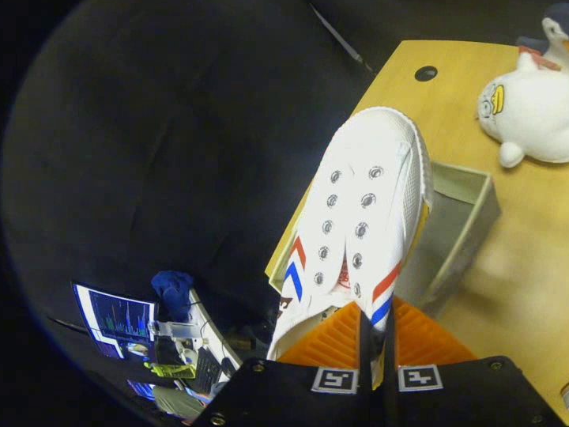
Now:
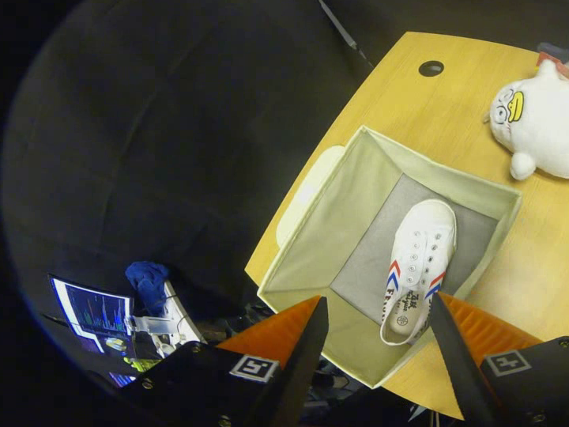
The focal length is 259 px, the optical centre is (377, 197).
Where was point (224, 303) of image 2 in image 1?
[246, 310]
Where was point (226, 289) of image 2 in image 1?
[249, 297]
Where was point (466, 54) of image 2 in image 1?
[457, 56]
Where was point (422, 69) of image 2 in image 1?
[418, 75]
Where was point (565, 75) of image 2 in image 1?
[542, 64]
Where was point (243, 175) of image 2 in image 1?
[262, 186]
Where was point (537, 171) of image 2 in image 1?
[526, 158]
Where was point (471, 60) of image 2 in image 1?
[462, 62]
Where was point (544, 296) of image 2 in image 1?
[544, 282]
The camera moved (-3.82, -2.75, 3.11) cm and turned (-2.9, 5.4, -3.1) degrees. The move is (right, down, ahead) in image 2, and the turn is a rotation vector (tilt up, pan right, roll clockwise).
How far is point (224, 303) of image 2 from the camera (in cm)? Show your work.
Same point in image 1: (246, 310)
Lens distortion: too large to triangulate
Depth ≈ 104.4 cm
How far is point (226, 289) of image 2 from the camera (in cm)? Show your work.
Same point in image 1: (249, 297)
Lens distortion: too large to triangulate
Depth ≈ 101.6 cm
